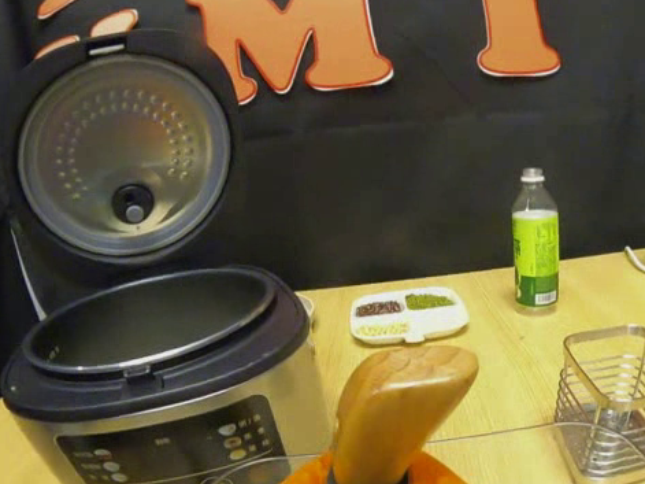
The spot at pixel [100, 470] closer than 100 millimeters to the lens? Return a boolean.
False
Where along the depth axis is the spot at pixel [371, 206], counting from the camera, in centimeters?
About 74.2 centimeters.
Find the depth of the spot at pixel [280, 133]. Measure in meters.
0.732 meters from the camera.
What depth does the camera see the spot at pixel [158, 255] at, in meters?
I'd say 0.393 meters.
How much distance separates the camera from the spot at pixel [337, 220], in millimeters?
Maybe 755 millimeters.
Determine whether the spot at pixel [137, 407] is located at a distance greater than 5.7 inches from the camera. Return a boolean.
True
